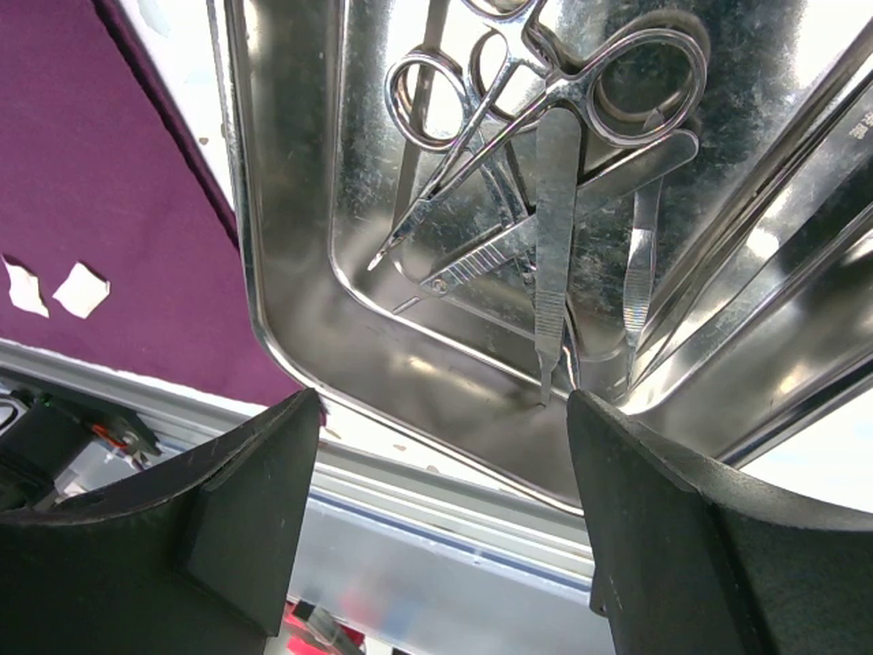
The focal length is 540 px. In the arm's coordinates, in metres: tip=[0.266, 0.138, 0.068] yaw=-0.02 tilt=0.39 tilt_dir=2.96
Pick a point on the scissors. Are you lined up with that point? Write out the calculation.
Scissors: pixel (574, 92)
Where the gripper would land: (507, 274)
Error right in the image ~ 0.014 m
Error up in the image ~ 0.068 m
Image right, in the arm's axes = (cos(yaw), sin(yaw)) = (cos(-0.02), sin(-0.02)) = (1.000, -0.020)
Image up, in the arm's axes = (-sin(yaw), cos(yaw)) = (0.020, 1.000)
Move = error right * image right + error up * image up = 0.014 * (1.000, -0.020) + 0.068 * (0.020, 1.000) = (0.015, 0.068) m
Target = tip + move = (0.266, 0.138) + (0.015, 0.068) = (0.281, 0.206) m
Distance to move = sqrt(0.015**2 + 0.068**2) = 0.070 m
Lined up (within 0.02 m)? 0.070 >= 0.02, so no
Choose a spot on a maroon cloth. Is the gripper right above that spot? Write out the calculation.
Maroon cloth: pixel (101, 187)
Where the gripper would land: (507, 274)
Error right in the image ~ -0.195 m
Error up in the image ~ -0.010 m, ignoring height (the point only appears above the landing spot because of the viewpoint)
Image right, in the arm's axes = (cos(yaw), sin(yaw)) = (cos(-0.02), sin(-0.02)) = (1.000, -0.020)
Image up, in the arm's axes = (-sin(yaw), cos(yaw)) = (0.020, 1.000)
Move = error right * image right + error up * image up = -0.195 * (1.000, -0.020) + (-0.010) * (0.020, 1.000) = (-0.195, -0.006) m
Target = tip + move = (0.266, 0.138) + (-0.195, -0.006) = (0.071, 0.132) m
Distance to move = sqrt((-0.195)**2 + (-0.006)**2) = 0.195 m
Lined up (within 0.02 m)? 0.195 >= 0.02, so no
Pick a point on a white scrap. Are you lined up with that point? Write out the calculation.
White scrap: pixel (83, 289)
Where the gripper would land: (507, 274)
Error right in the image ~ -0.269 m
Error up in the image ~ -0.100 m
Image right, in the arm's axes = (cos(yaw), sin(yaw)) = (cos(-0.02), sin(-0.02)) = (1.000, -0.020)
Image up, in the arm's axes = (-sin(yaw), cos(yaw)) = (0.020, 1.000)
Move = error right * image right + error up * image up = -0.269 * (1.000, -0.020) + (-0.100) * (0.020, 1.000) = (-0.271, -0.095) m
Target = tip + move = (0.266, 0.138) + (-0.271, -0.095) = (-0.005, 0.043) m
Distance to move = sqrt((-0.271)**2 + (-0.095)**2) = 0.287 m
Lined up (within 0.02 m)? 0.287 >= 0.02, so no
